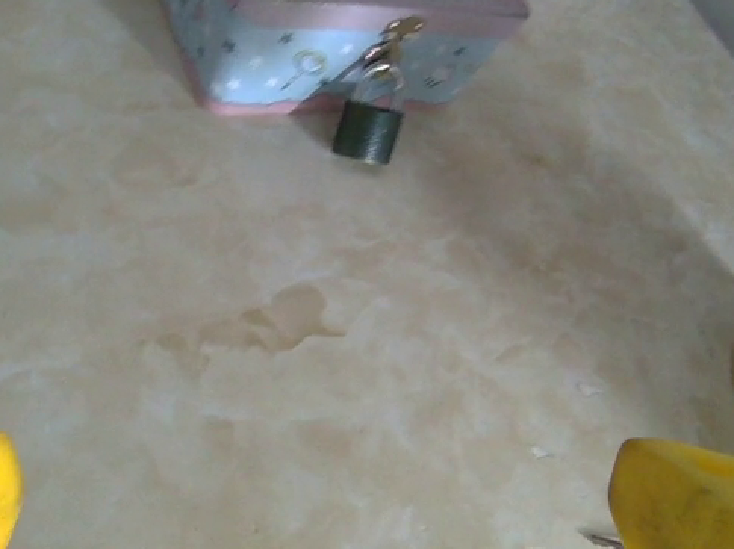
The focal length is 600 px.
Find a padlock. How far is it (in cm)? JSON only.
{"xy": [370, 126], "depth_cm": 29.9}
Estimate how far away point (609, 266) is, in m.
0.356
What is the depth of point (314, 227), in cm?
28.2
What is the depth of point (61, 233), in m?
0.231
